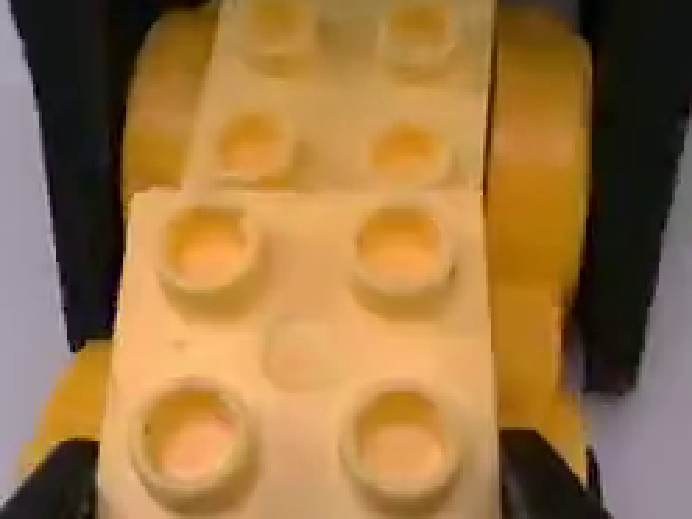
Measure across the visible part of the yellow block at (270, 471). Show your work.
Actual size ≈ 3.2 cm
Endpoints: (101, 471), (495, 471)
Apparent size = 495 − 101 = 394 px
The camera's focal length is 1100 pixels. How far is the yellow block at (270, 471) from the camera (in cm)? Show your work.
Depth = focal length × actual size / apparent size = 1100 × 3.2 / 394 = 8.9 cm
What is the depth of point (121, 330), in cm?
9.6
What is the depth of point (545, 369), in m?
0.108
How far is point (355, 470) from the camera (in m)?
0.085
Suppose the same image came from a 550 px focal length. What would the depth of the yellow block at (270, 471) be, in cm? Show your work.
Depth = focal length × actual size / apparent size = 550 × 3.2 / 394 = 4.5 cm
